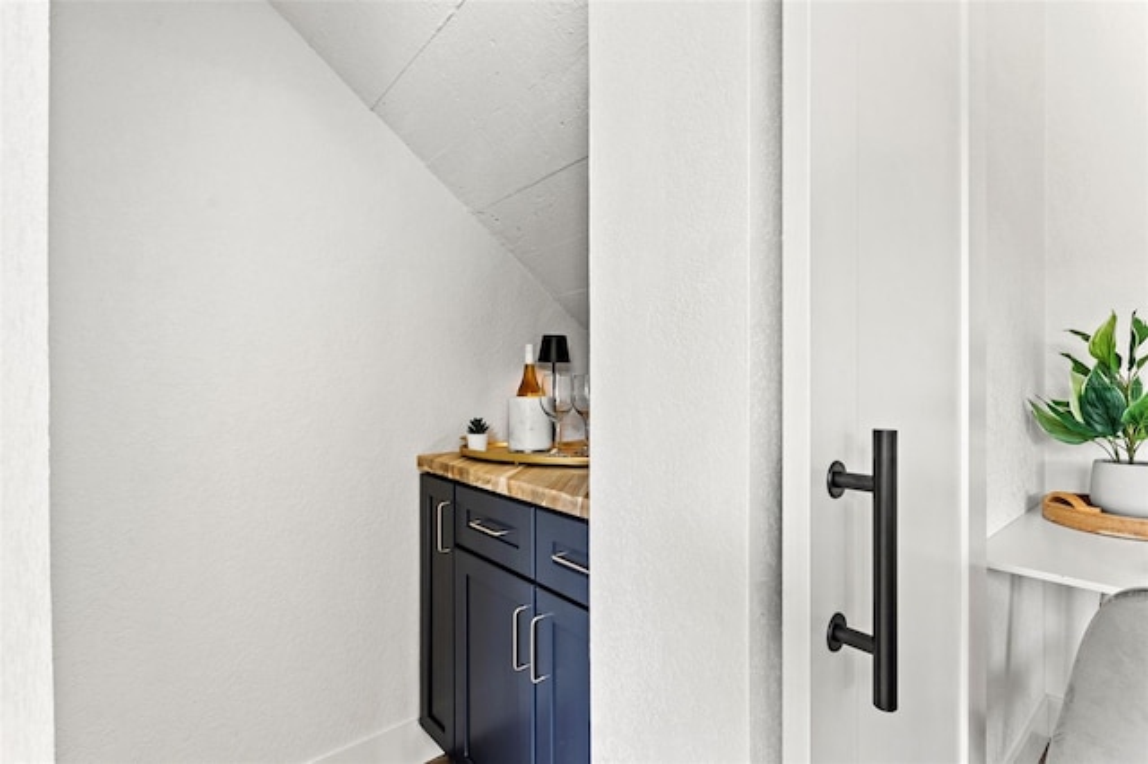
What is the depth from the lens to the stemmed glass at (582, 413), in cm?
178.1
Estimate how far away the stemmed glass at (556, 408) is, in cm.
181.3
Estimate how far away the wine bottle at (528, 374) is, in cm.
183.8
